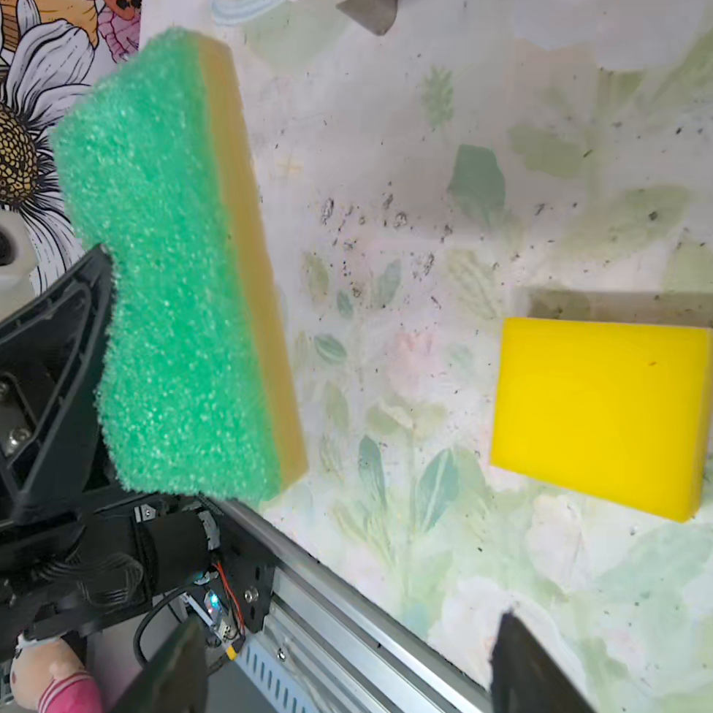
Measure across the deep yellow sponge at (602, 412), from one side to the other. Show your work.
Real span ≈ 6.9 cm
Edge pixels: (593, 494), (612, 324)
Apparent span = sqrt((612 - 593)^2 + (494 - 324)^2) = 171 px
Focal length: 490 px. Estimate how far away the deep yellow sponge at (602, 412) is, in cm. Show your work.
Distance from the camera = focal length * real span / apparent span = 490 * 6.9 / 171 = 19.8 cm
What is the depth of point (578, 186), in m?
0.240
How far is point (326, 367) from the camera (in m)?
0.364
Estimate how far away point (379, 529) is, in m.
0.332
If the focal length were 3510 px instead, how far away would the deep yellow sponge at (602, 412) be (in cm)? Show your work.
Distance from the camera = focal length * real span / apparent span = 3510 * 6.9 / 171 = 141.6 cm
